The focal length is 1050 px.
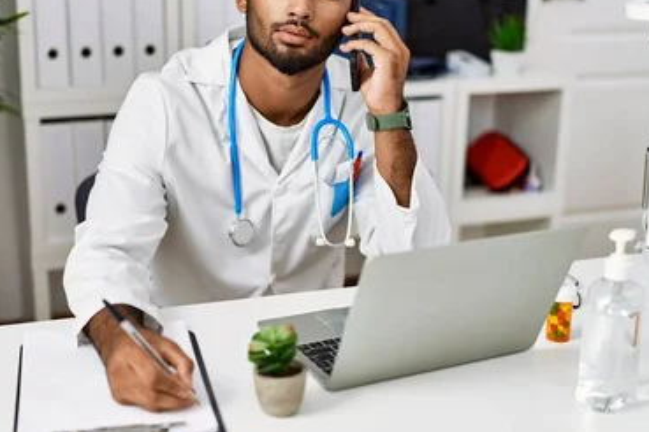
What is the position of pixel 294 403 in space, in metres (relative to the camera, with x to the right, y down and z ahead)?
(-0.03, 0.21, 1.18)

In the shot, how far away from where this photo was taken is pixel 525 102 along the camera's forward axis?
351cm

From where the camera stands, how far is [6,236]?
321 centimetres

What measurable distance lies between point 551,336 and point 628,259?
0.25 metres

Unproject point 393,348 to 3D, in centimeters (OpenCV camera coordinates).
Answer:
(8, 16, 126)

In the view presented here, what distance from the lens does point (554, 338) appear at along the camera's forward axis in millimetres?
1436

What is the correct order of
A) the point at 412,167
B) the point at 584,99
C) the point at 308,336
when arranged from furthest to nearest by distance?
the point at 584,99, the point at 412,167, the point at 308,336

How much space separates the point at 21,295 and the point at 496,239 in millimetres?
2378

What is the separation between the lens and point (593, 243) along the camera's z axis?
152 inches

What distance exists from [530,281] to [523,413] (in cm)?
17

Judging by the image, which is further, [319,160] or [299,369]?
[319,160]

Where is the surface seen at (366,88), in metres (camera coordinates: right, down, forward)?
(0.07, -0.20, 1.65)

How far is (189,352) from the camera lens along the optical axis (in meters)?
1.34

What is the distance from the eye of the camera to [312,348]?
138cm

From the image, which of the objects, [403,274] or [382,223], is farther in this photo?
[382,223]

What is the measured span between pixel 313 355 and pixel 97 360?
0.27 meters

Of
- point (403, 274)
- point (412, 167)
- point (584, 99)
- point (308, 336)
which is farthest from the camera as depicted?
point (584, 99)

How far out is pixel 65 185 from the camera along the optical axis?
2905 mm

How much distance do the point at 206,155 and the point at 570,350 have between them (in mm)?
697

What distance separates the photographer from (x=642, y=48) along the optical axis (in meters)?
3.77

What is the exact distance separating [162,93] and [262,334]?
0.70 metres

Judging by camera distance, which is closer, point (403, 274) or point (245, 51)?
point (403, 274)

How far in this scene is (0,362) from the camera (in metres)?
1.31
